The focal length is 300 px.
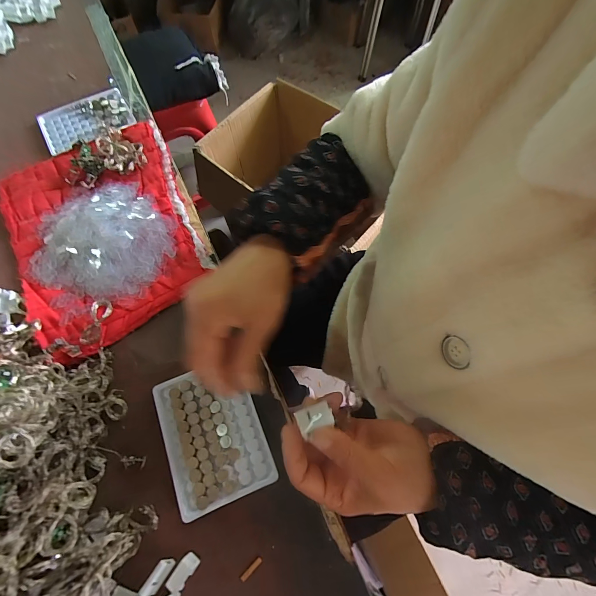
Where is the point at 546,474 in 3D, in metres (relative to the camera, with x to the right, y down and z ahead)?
(0.156, 0.111, 0.190)

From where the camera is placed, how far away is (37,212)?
1.323 feet

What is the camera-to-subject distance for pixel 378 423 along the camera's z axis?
0.884 ft

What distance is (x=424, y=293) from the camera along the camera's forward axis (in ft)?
0.747

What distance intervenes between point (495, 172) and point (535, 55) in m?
0.059

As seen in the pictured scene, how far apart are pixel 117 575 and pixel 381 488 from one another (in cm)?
24.9

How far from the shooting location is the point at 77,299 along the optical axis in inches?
14.19

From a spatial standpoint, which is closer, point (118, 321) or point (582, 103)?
point (582, 103)

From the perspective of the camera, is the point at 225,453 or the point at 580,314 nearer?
the point at 580,314

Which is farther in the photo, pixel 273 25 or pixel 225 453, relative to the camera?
pixel 273 25

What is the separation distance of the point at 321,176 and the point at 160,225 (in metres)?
0.231

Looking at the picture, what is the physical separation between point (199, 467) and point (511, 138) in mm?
353

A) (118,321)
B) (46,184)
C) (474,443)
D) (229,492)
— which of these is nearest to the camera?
(474,443)

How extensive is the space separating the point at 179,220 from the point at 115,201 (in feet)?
0.283

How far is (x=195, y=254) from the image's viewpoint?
38.5cm

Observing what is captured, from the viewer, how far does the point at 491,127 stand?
179mm

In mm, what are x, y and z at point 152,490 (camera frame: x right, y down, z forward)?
(-148, 196, 308)

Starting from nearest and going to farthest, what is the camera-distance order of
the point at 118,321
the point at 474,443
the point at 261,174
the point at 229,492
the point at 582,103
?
the point at 582,103 < the point at 474,443 < the point at 229,492 < the point at 118,321 < the point at 261,174

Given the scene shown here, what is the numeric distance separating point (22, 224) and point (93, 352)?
0.706 ft

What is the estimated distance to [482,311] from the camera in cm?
19.1

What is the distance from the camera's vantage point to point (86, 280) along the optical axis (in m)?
0.365

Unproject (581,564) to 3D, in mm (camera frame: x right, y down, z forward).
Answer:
(213, 200, 227)

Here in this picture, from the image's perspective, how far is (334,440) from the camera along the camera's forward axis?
0.730 feet
